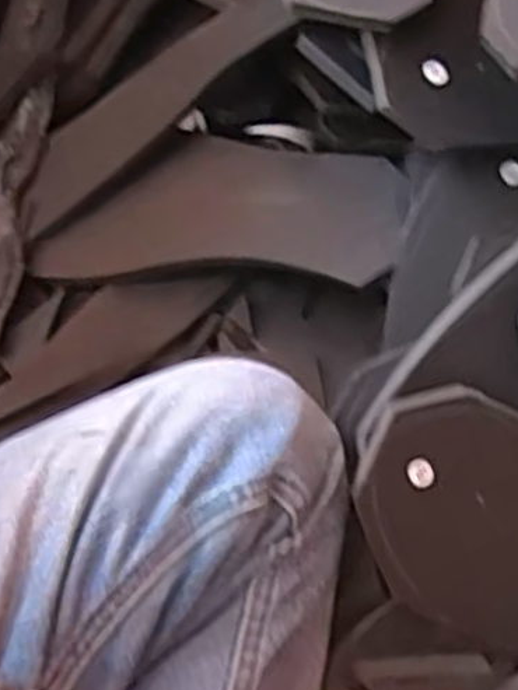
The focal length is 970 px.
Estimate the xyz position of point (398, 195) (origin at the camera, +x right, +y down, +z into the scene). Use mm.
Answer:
(74, -80, 511)

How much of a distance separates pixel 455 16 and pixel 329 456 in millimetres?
221

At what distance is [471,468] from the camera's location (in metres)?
0.434

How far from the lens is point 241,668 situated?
410mm

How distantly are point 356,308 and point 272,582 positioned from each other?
19.1 cm

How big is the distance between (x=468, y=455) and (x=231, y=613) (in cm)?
12.3

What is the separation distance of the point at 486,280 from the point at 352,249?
104 millimetres

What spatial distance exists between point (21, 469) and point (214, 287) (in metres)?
0.181

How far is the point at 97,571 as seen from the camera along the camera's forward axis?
15.47 inches

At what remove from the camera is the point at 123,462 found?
1.341 feet

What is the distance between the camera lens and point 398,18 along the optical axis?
0.454 metres

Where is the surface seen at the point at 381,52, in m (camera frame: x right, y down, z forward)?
(0.059, -0.141, 0.458)

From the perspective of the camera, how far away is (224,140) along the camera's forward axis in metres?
0.568

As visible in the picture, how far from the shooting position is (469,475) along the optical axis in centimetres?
43.5

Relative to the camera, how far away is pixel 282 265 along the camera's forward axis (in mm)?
533

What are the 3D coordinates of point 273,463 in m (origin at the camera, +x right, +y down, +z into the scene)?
(0.006, 0.048, 0.405)

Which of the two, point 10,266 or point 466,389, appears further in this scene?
point 10,266

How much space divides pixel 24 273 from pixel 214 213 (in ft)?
0.382

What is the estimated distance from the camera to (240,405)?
0.422 m

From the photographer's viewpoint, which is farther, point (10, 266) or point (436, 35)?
point (10, 266)
